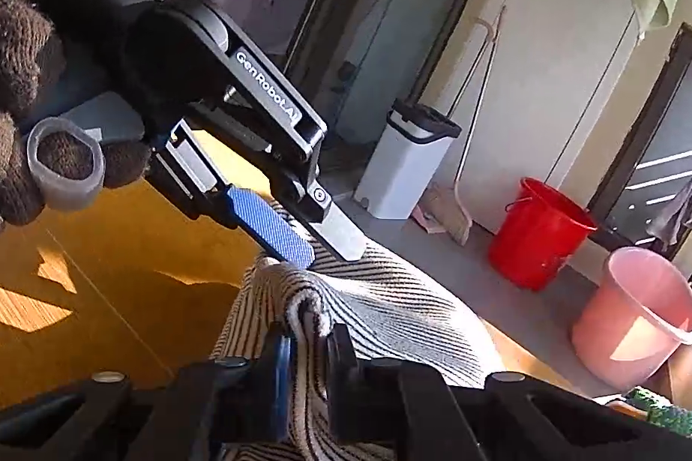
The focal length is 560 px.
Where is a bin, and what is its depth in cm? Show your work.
Position in the image: (407, 169)
Edges: (375, 145), (430, 179)
Size in the image = sqrt((430 - 375)**2 + (179 - 145)**2) = 65 px
Physical size ~ 23.4 cm
Depth = focal length * physical size / size in the image = 560 * 23.4 / 65 = 201.6 cm
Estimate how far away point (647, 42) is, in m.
1.862
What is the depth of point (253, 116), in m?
0.219
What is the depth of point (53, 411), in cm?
7.9
